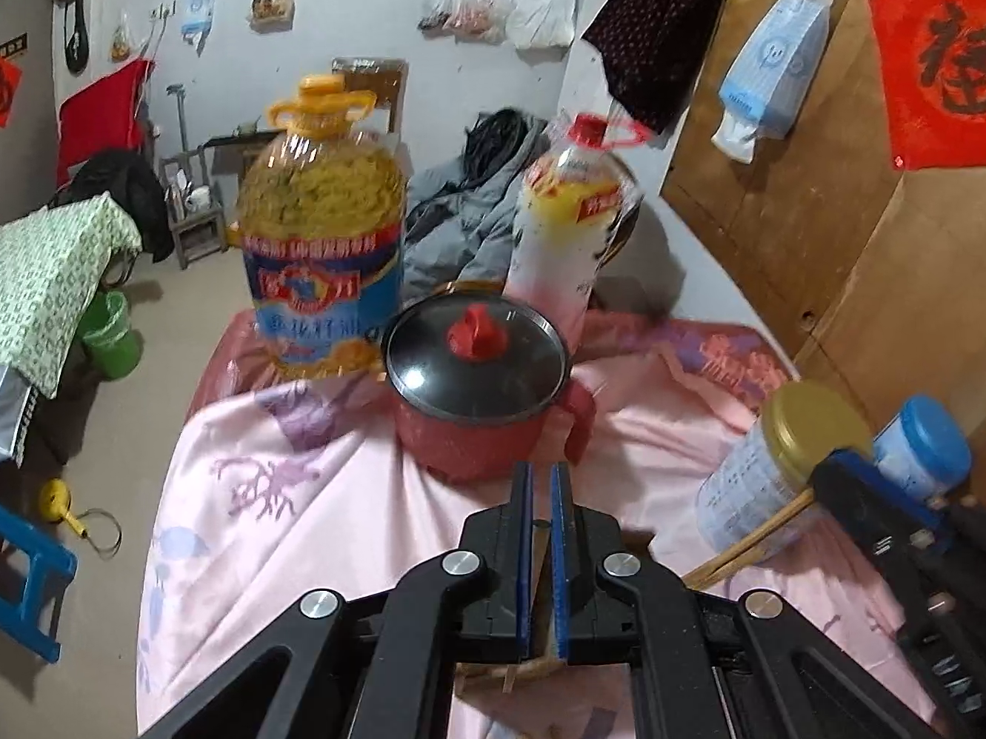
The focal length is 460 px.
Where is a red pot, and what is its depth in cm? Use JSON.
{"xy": [479, 369], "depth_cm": 38.5}
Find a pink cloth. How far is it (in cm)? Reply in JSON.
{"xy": [294, 489], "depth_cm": 39.1}
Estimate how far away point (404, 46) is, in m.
1.749
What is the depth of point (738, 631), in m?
0.061
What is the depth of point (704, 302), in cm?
100.4
